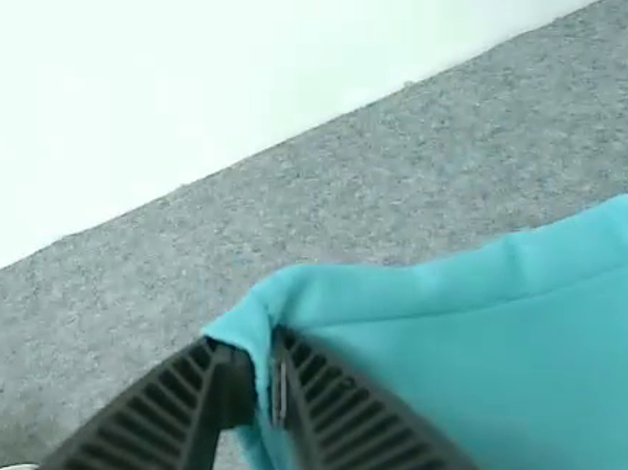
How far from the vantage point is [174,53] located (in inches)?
19.39

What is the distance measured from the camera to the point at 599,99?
1.702 ft

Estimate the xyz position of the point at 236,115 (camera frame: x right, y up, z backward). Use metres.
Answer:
(-0.064, 0.099, -0.545)

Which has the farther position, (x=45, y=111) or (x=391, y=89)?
(x=391, y=89)

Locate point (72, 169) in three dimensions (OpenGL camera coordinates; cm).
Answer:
(-19.3, 5.2, -51.9)

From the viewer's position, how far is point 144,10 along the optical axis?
46.6cm

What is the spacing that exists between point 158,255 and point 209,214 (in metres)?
0.053

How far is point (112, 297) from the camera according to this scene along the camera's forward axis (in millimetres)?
492

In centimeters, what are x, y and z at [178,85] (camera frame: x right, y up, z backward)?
(-10.6, 11.7, -50.9)

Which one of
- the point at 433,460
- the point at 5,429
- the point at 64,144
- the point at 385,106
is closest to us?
the point at 433,460

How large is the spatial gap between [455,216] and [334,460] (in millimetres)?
391

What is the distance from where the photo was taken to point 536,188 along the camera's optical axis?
47.2 cm

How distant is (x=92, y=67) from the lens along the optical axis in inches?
18.74

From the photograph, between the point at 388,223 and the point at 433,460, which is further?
the point at 388,223

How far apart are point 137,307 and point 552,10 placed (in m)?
0.442

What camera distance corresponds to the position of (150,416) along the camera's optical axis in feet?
0.333

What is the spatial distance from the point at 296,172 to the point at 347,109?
0.277ft

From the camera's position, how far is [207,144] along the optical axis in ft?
1.809

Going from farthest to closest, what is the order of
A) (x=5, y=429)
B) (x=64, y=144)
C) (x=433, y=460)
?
(x=64, y=144), (x=5, y=429), (x=433, y=460)

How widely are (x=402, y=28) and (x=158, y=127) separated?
8.60 inches

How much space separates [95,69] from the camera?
477 mm

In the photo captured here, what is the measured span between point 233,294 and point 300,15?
0.223 m

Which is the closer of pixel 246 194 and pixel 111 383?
pixel 111 383
